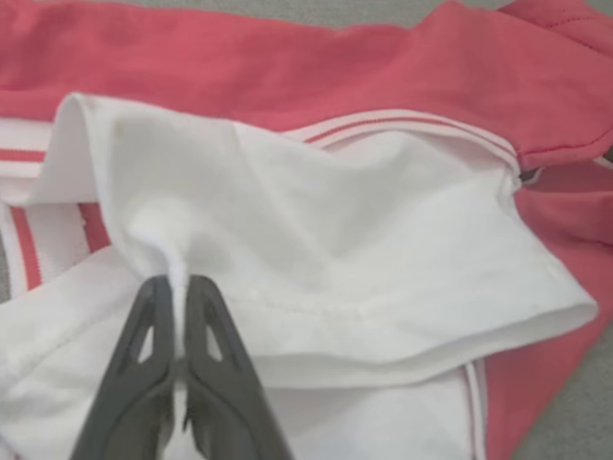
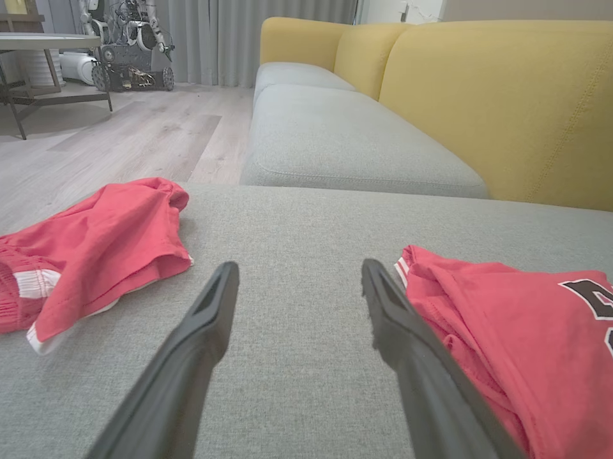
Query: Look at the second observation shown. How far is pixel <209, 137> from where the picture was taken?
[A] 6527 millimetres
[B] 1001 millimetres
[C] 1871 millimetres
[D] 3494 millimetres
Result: C
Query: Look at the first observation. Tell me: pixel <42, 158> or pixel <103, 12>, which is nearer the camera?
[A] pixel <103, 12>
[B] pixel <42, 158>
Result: B
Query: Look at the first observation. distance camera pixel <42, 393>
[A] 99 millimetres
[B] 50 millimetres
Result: A
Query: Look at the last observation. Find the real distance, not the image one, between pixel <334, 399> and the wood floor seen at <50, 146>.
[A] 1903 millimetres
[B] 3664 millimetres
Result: A
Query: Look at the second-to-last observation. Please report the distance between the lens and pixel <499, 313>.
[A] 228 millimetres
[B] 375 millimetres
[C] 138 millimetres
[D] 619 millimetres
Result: C
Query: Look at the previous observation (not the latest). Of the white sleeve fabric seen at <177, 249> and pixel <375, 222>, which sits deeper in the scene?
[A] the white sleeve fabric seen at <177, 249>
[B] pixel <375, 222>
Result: B
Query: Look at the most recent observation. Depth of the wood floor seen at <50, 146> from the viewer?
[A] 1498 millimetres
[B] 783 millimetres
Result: A
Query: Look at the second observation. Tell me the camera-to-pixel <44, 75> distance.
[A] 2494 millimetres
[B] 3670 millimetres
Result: A
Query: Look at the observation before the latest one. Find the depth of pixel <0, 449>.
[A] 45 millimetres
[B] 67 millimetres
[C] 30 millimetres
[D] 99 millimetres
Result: D
